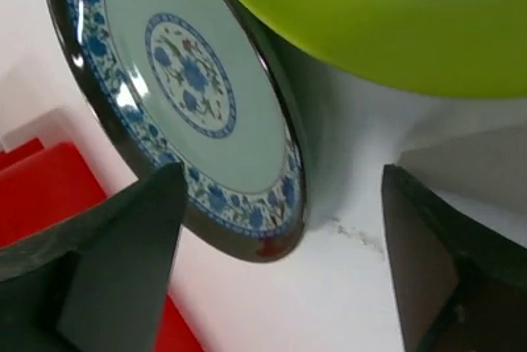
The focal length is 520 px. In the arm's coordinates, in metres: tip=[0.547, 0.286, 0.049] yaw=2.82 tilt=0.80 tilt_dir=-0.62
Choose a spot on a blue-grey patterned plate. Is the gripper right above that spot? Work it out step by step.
Blue-grey patterned plate: pixel (177, 73)
Spot straight below the gripper: (303, 160)
Gap right in the picture ≈ -0.077 m
Gap up in the picture ≈ -0.009 m (as if seen from straight overhead; perspective puts the point's pixel above the landing spot)
Picture right, in the arm's axes = (cos(yaw), sin(yaw)) = (cos(2.82), sin(2.82)) = (-0.949, 0.316)
Picture up, in the arm's axes = (-sin(yaw), cos(yaw)) = (-0.316, -0.949)
Move = gap right * picture right + gap up * picture up = -0.077 * (-0.949, 0.316) + (-0.009) * (-0.316, -0.949) = (0.076, -0.016) m
Target = tip + move = (0.547, 0.286) + (0.076, -0.016) = (0.623, 0.270) m
Length of the move = sqrt(0.076^2 + (-0.016)^2) = 0.078 m
Lined up (within 0.02 m)? 0.078 >= 0.02, so no
